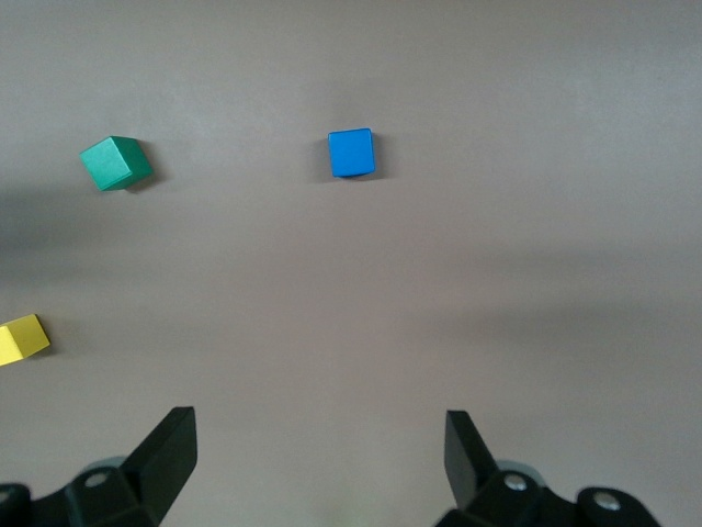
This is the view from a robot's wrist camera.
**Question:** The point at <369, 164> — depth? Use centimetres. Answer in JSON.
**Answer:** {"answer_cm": 48.4}

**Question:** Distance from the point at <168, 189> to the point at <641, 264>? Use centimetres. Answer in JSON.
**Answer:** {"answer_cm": 61.7}

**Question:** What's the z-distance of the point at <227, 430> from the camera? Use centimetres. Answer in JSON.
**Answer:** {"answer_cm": 62.3}

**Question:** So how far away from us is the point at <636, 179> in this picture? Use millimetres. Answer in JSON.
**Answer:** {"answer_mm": 517}

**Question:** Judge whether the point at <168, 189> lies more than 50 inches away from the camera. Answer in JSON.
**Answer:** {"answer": false}

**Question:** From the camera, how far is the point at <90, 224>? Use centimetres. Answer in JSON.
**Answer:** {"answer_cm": 56.6}

